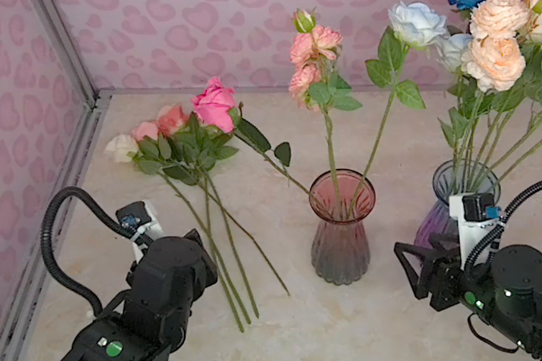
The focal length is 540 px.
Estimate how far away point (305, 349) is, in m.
0.869
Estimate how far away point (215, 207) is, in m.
1.033
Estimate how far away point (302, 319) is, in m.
0.898
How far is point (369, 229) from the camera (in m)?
1.000
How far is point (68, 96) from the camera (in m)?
1.203
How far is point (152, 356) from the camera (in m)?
0.549
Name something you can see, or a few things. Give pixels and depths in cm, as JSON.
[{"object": "peach rose stem", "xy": [494, 62], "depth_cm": 66.6}]
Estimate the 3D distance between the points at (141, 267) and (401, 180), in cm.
62.5
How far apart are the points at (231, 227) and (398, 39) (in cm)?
49.4
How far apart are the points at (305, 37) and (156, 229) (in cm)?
31.7
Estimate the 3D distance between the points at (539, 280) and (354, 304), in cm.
43.1
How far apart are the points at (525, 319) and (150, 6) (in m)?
0.903
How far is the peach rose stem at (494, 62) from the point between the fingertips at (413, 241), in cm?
26.7
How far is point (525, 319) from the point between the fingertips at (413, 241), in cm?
20.5
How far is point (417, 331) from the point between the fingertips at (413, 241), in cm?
22.2
